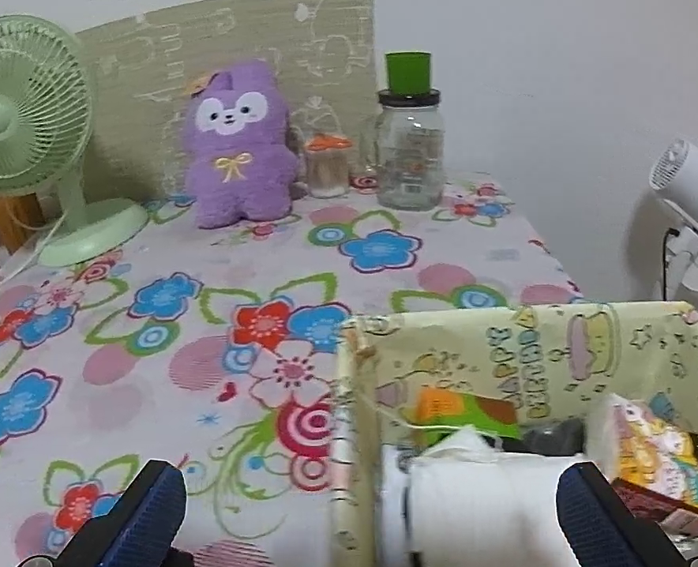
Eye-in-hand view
The direct distance between the surface at (35, 548) and the surface at (649, 418) works out to 35.3 centimetres.
From where the picture was taken, the surface at (534, 538) is about 14.6 centimetres away.
The distance between the lens and the surface at (40, 411) is 32.7 centimetres.
From the camera, the surface at (355, 196) is more distant than the surface at (84, 354) by 24.5 centimetres.
The surface at (649, 418) lies at roughly 18.7 centimetres from the camera.
